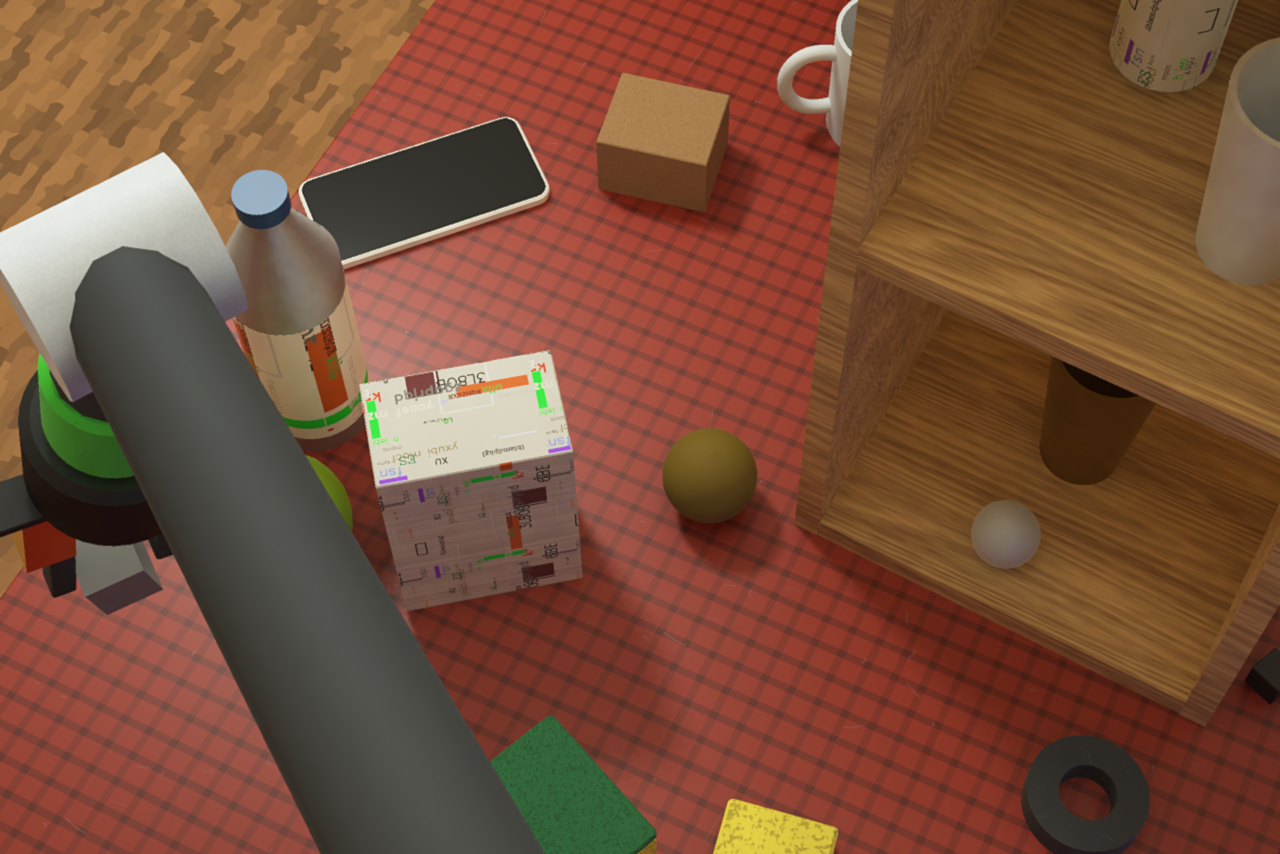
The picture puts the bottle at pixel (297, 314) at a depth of 1.112 m.
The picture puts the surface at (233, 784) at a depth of 1.126 m.
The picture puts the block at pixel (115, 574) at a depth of 0.892 m.
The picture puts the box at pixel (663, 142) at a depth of 1.295 m.
